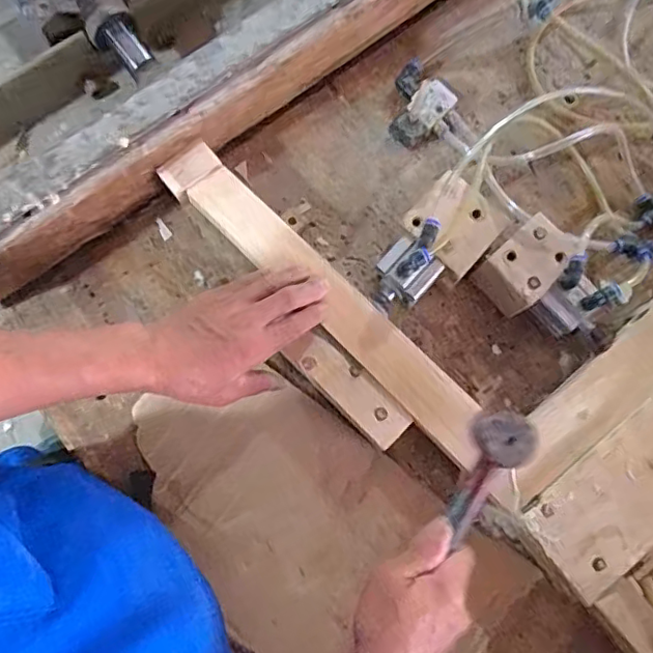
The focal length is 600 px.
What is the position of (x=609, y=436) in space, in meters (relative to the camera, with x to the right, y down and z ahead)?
(0.270, 0.105, 0.568)

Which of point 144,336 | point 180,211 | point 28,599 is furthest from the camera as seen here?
point 180,211

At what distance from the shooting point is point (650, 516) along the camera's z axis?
554 millimetres

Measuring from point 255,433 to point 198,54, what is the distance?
14.69 inches

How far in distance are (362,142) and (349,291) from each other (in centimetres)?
19.4

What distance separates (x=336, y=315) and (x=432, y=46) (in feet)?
1.147

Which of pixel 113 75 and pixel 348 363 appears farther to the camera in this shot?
pixel 113 75

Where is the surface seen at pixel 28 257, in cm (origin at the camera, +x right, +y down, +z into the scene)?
(-28.8, -6.7, 57.7)

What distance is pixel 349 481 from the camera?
605 mm

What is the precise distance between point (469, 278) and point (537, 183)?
142mm

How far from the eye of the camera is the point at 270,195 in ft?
2.133

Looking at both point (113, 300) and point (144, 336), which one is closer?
point (144, 336)

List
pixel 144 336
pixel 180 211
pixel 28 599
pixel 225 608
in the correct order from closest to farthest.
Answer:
1. pixel 28 599
2. pixel 144 336
3. pixel 225 608
4. pixel 180 211

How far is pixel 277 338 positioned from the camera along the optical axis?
1.759 feet

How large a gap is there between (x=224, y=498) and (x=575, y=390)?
0.362 meters

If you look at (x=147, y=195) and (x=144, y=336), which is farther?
(x=147, y=195)

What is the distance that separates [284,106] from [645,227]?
0.421 meters

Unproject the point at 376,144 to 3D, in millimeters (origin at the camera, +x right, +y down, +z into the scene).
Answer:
(57, -205, 671)

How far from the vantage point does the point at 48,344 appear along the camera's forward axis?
44.2 centimetres

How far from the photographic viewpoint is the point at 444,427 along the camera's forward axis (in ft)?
1.842

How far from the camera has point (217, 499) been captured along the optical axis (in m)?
0.589

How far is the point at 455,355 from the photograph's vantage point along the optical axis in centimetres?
63.2

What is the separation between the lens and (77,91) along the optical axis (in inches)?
26.35
